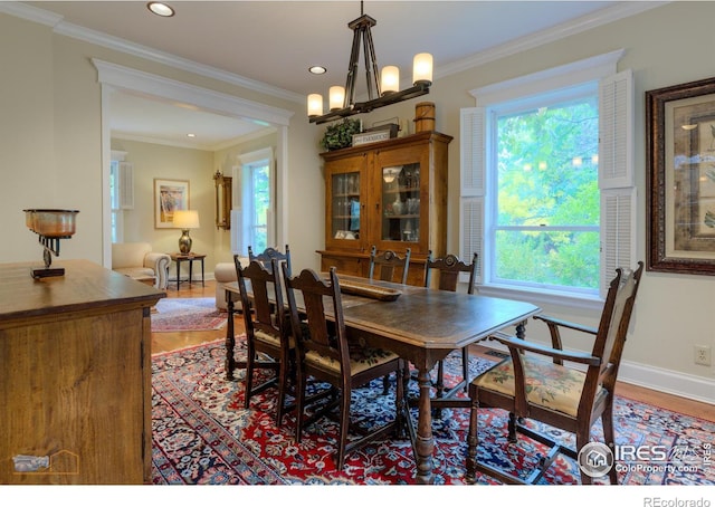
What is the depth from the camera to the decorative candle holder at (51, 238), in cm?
152.3
